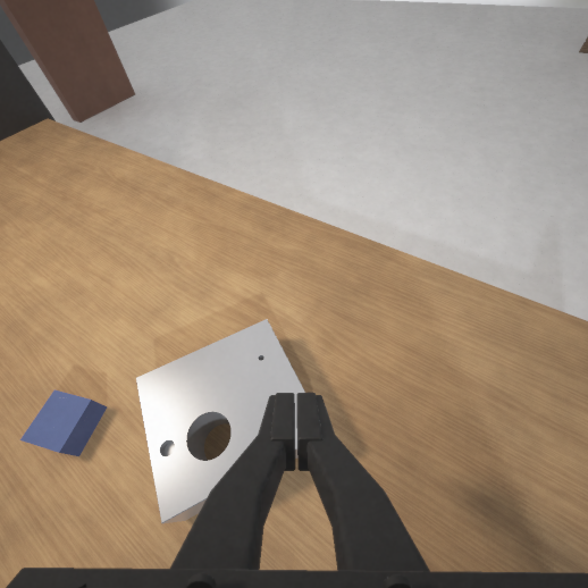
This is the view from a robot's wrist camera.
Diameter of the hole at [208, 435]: 0.033 metres
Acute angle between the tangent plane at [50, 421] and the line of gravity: 90°
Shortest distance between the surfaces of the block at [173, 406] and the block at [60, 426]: 0.047 metres
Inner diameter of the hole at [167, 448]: 0.011 metres
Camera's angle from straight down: 36°
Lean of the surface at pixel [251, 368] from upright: 90°
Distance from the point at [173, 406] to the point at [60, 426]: 0.102 metres
